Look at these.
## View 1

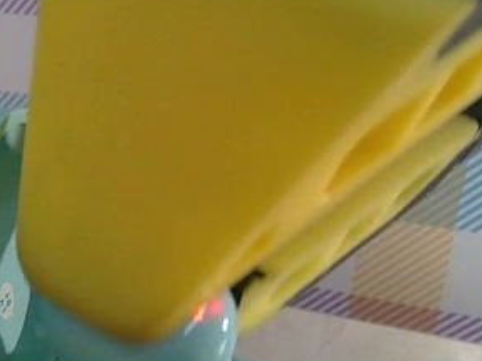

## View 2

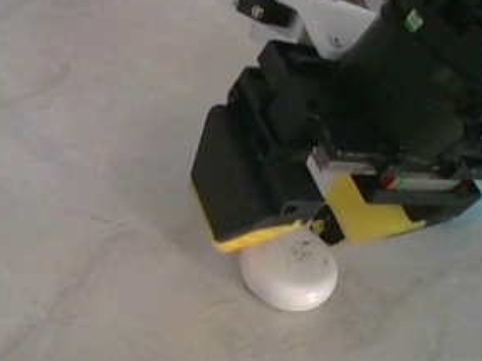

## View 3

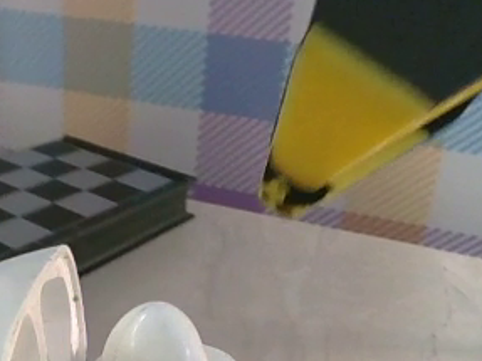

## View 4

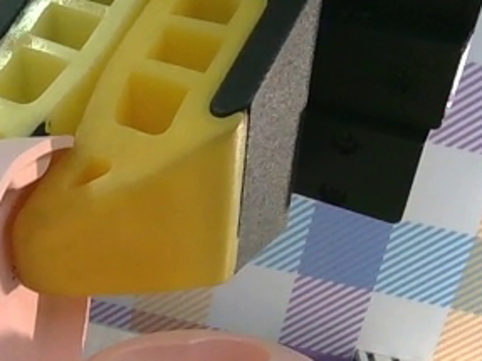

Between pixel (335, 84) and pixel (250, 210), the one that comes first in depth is pixel (250, 210).
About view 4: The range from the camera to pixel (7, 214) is 87 mm.
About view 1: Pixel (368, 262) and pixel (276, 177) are 668 mm apart.
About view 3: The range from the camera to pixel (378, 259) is 629 mm.
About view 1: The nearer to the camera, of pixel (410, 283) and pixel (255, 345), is pixel (255, 345).
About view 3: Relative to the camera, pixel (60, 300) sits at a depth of 80 mm.
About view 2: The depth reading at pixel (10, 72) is 410 mm.
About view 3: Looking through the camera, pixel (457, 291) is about 586 mm away.
